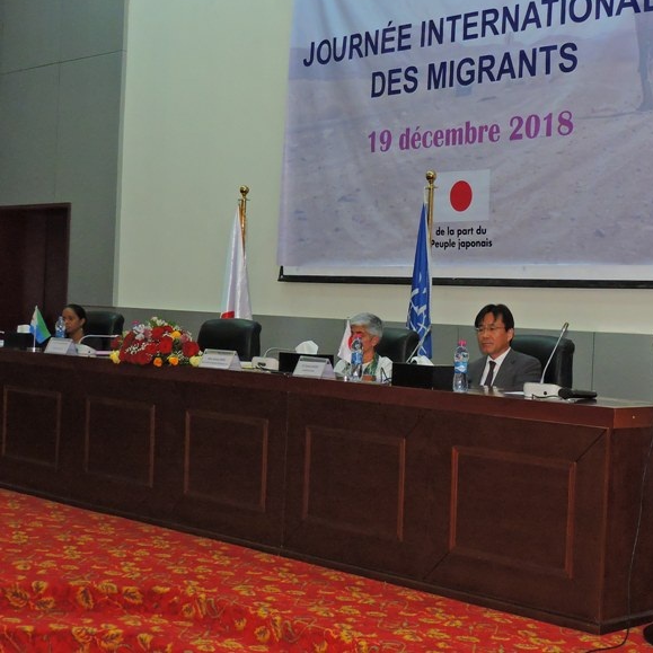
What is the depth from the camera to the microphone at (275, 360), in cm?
718.4
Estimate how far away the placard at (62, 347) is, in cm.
804.1
